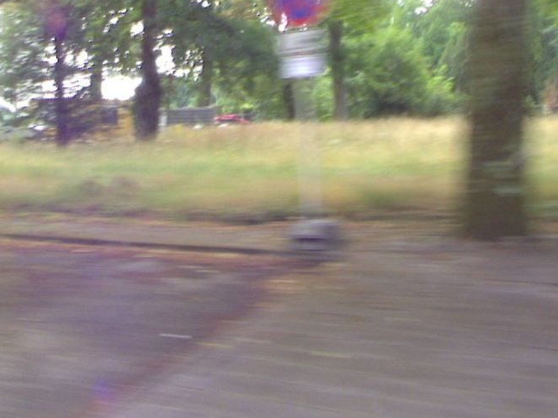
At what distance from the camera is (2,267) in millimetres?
8294

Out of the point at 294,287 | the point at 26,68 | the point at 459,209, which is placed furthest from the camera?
the point at 26,68

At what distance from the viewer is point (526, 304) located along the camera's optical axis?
6.68m

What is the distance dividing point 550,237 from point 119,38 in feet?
105

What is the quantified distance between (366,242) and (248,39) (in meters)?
26.4

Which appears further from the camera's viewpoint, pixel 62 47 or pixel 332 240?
pixel 62 47

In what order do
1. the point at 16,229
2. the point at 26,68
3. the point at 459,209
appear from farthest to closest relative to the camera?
the point at 26,68 → the point at 459,209 → the point at 16,229

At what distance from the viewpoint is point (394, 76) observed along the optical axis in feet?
180

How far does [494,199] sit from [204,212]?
12.2 feet

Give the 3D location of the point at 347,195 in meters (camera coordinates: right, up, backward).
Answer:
(0.83, 0.18, -11.38)

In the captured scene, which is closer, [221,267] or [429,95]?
[221,267]

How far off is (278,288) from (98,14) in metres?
30.6

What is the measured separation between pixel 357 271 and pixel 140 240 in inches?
111

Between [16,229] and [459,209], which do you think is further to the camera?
[459,209]

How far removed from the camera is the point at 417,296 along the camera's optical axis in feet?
22.5

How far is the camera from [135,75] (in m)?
40.5

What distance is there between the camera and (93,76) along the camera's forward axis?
34.8 metres

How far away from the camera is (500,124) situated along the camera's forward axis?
8852mm

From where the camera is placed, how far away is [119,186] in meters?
12.2

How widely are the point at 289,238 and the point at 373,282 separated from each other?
2.37m

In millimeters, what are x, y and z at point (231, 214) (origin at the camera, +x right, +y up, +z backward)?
(-628, -76, -10925)

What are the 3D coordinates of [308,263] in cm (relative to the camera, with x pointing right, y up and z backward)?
(25, -52, -866)

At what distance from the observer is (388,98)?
178 feet
